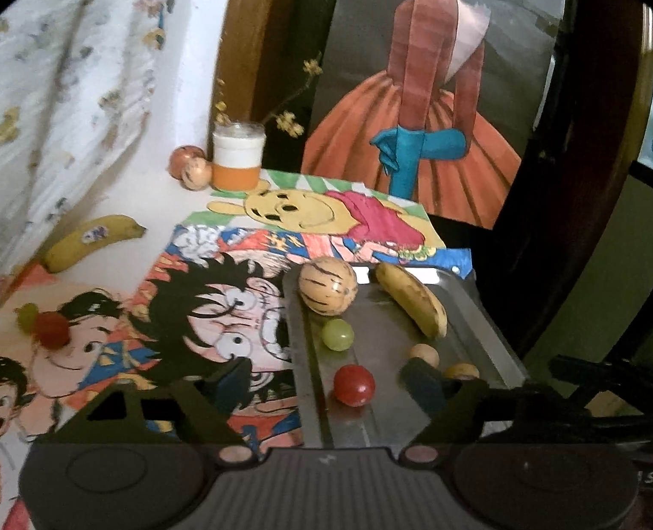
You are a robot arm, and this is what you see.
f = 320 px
**Question:** Point (263, 439) vs point (141, 86): is the first one farther from the camera?
**Answer:** nope

**Question:** Point (282, 139) vs point (338, 359): is the first one farther from the camera?
**Answer:** yep

**Question:** Point (144, 359) vs point (441, 282): is the first one farther from the camera?
**Answer:** nope

**Question:** Point (177, 466) is how far from the camera, in centimetres? No need to be exact. Answer in a sentence.
**Answer:** Point (177, 466) has a depth from the camera of 5 centimeters.

**Question:** If you stretched a string from point (263, 439) straight to point (338, 359), how long would it be, in centimetres? No need to be exact. Answer in a sentence.
**Answer:** The distance separating point (263, 439) and point (338, 359) is roughly 9 centimeters.

